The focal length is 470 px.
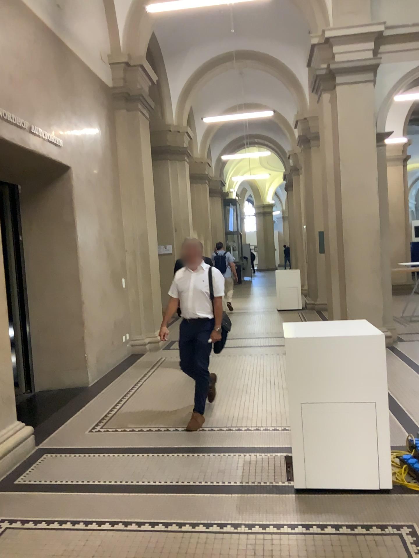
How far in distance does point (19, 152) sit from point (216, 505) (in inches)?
143

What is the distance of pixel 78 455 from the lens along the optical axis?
371cm

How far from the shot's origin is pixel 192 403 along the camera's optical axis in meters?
4.68

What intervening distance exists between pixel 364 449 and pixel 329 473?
267 millimetres

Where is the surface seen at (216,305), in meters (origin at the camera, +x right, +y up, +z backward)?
(0.07, -0.30, -4.34)

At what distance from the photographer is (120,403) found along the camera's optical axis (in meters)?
4.93

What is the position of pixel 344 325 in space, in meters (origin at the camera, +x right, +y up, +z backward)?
(0.94, -0.36, -3.21)

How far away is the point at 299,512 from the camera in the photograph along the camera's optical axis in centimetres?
273

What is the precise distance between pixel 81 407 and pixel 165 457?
1.66m

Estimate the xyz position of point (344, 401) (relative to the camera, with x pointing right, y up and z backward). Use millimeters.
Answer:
(844, -796, -2887)

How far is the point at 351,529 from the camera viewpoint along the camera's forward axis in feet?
8.36

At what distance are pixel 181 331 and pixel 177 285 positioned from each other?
44 centimetres

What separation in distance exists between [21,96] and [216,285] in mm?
2585

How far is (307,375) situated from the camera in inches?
114

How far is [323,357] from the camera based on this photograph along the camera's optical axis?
9.53ft

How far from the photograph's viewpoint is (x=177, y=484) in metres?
3.14

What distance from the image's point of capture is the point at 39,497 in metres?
3.07

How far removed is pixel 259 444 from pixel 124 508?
1250 mm
